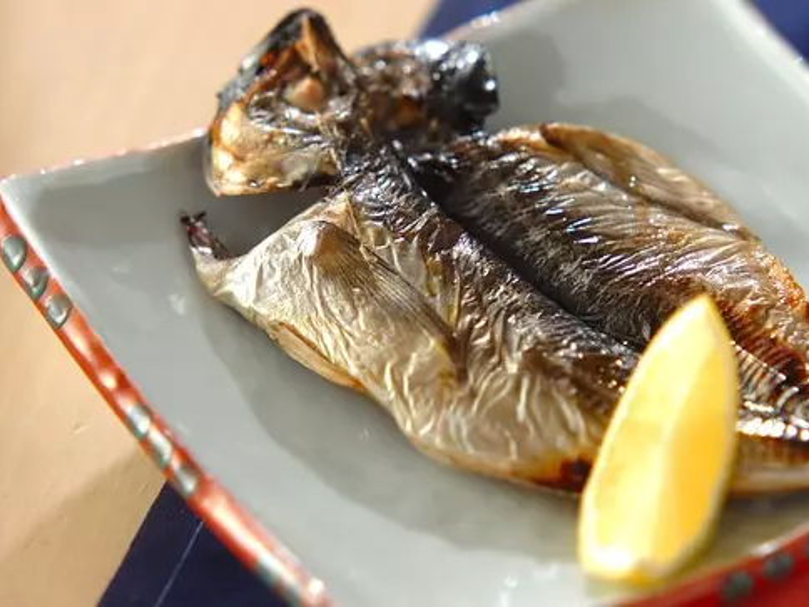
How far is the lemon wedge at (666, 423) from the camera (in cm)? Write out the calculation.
Edge pixels: (707, 295), (600, 579)
Real size ≈ 6.7 cm
Size in pixels = √((707 − 600)² + (579 − 295)²) = 303 px
Focal length ≈ 4930 px
Depth = focal length × real size / size in pixels = 4930 × 6.7 / 303 = 109.0 cm
